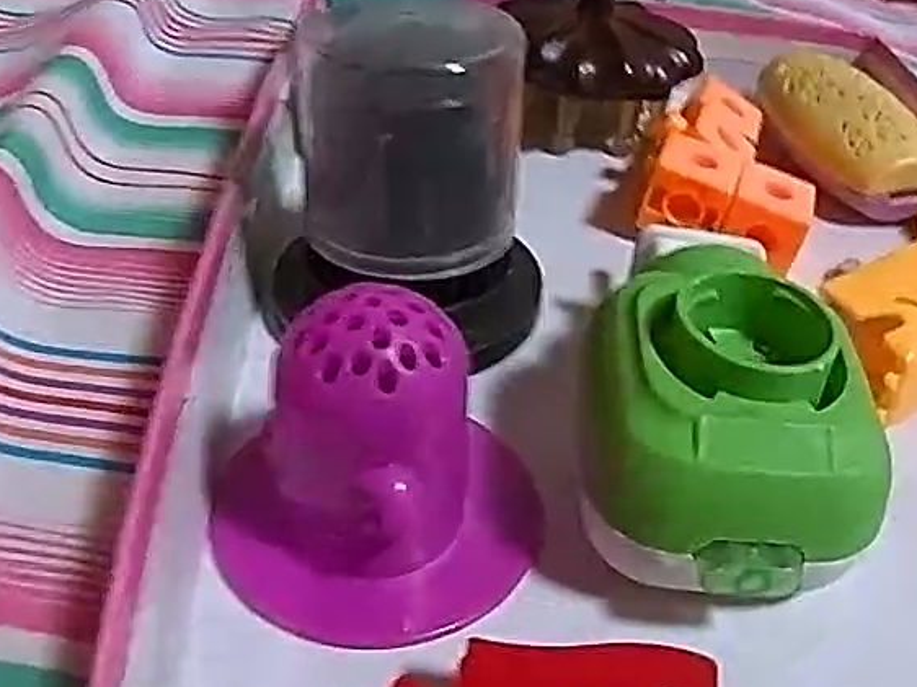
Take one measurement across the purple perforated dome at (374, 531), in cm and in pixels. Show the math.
Actual size ~ 5.3 cm
Edges: (284, 331), (425, 642)
Apparent size = sqrt((425 - 284)**2 + (642 - 331)**2) = 341 px
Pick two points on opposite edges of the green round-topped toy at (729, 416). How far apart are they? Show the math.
Actual size ~ 4.9 cm
Edges: (583, 416), (883, 416)
Apparent size = 883 - 583 = 300 px
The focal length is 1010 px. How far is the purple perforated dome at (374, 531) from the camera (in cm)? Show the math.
Distance = focal length * actual size / apparent size = 1010 * 5.3 / 341 = 15.7 cm
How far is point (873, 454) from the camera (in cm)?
15.2
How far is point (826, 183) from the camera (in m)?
0.262
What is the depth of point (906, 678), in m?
0.162
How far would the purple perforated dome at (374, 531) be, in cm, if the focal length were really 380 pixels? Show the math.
Distance = focal length * actual size / apparent size = 380 * 5.3 / 341 = 5.9 cm
